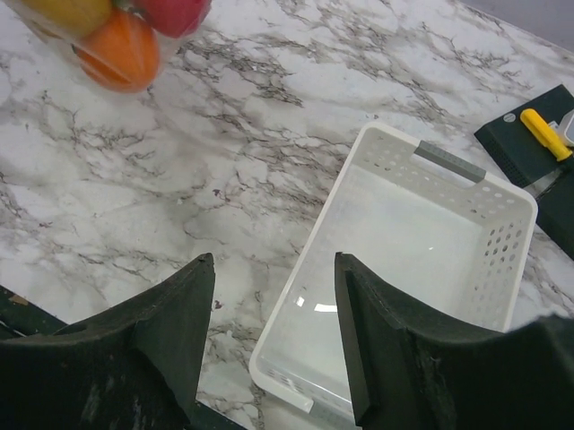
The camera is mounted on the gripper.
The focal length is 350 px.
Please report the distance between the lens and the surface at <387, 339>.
7.4 cm
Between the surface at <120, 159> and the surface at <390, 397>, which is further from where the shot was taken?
the surface at <120, 159>
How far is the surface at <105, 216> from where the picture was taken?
41.3 cm
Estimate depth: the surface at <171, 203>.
42.6 cm
